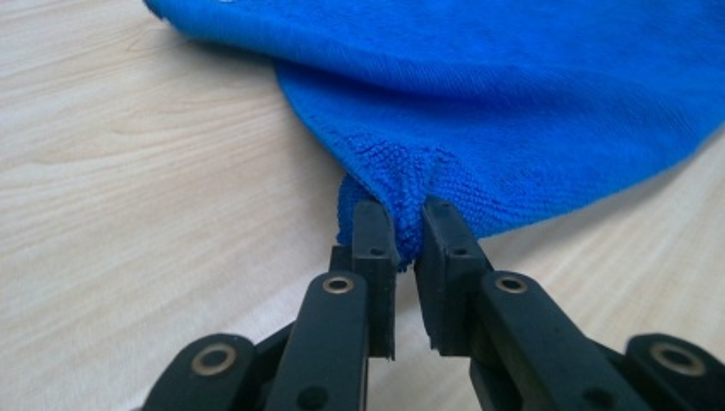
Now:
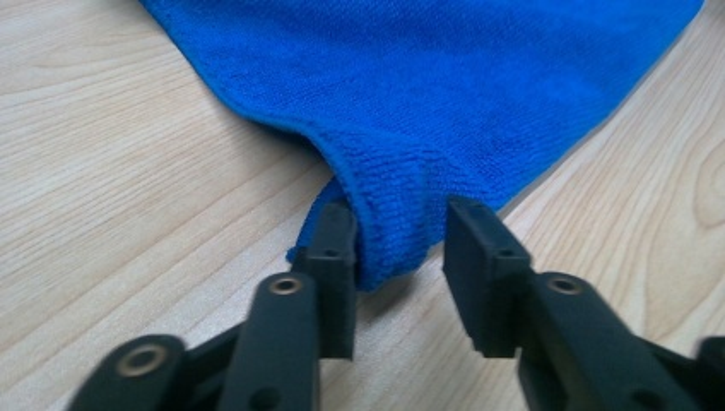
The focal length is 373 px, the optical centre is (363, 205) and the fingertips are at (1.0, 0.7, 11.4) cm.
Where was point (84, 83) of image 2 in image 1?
[156, 151]
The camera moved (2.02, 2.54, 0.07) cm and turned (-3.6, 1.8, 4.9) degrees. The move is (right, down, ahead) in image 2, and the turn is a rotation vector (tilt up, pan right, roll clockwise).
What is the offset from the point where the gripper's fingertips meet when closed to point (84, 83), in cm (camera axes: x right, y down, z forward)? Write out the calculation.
Match in image 1: (156, 151)
Lens distortion: small
With the camera's turn undone = (156, 151) rotated by (3.6, -1.8, -4.9) degrees = (133, 145)
Shift in y = 145 - 83 = 62 px
Pixels from centre = 145 - 205 = -60 px
Depth = (focal length * move down - pixels from centre * move ahead) / shift = (373 * 2.54 - (-60) * 0.07) / 62 = (947.42 - (-4.2)) / 62 = 951.62 / 62 = 15.3 cm
Right of the camera ~ -11.6 cm
Down from the camera ~ -5.1 cm
From the fingertips = (right, down, depth) - fingertips = (-11.6, -5.1, 15.3) - (1.0, 0.7, 11.4) = (-12.6, -5.8, 3.9) cm
If I closed now, would that point be between the fingertips? no
